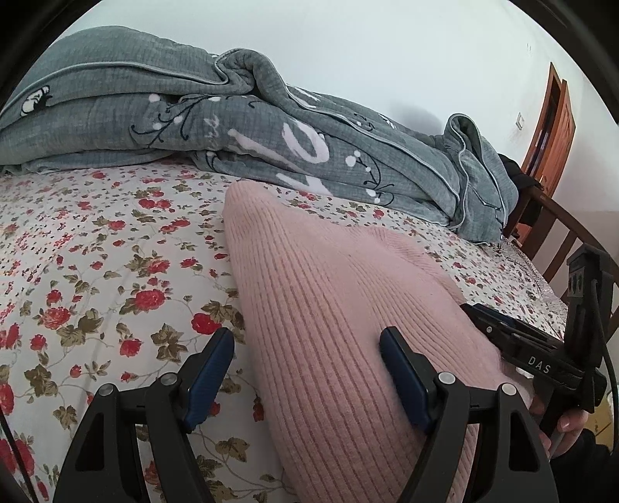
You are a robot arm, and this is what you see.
### how far away is the bunched grey quilt at 194,116 from the camera in this shot
Give it in inches. Number only.
10.8

### how far is the pink ribbed knit garment at 329,294 from the bunched grey quilt at 194,116 in real life
Give it in inches. Number only.
13.3

### Do you think pixel 162,256 or pixel 218,432 is closer to the camera?
pixel 218,432

### Tell which is farther away: pixel 391,99 or the pink ribbed knit garment at 329,294.
pixel 391,99

### Tell me how far into the scene pixel 231,136 sits, measured from the camera. Give it in inches. Number only.
12.2

